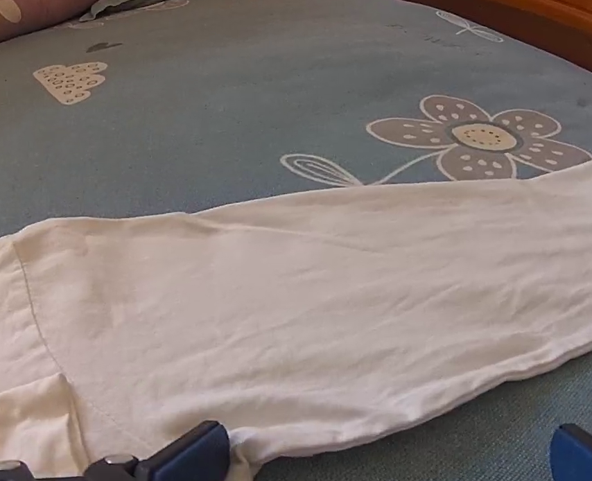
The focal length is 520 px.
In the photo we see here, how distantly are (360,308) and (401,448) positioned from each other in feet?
0.210

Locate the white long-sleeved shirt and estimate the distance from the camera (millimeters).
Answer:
(272, 288), 218 millimeters

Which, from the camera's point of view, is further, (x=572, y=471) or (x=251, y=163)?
(x=251, y=163)

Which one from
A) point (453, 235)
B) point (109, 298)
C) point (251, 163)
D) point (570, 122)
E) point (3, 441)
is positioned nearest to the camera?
point (3, 441)

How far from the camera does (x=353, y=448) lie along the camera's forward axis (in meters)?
0.157

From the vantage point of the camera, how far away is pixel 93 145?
0.330m

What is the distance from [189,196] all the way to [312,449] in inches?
6.69

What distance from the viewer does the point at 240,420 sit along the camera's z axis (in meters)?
0.159

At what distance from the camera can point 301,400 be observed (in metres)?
0.164

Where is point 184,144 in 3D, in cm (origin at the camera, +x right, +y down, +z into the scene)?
(-7.3, -6.3, 32.8)

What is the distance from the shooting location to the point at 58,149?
328 millimetres

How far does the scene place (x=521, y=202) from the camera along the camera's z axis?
28.2 centimetres

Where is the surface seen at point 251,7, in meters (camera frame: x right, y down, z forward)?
(-0.072, -0.322, 0.666)

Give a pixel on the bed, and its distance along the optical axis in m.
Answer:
[231,115], 0.367 m

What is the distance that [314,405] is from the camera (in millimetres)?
162

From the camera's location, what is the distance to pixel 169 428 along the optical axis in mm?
157

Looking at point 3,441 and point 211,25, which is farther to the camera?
point 211,25

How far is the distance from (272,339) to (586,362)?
0.129m

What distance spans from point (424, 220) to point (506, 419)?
0.404 ft
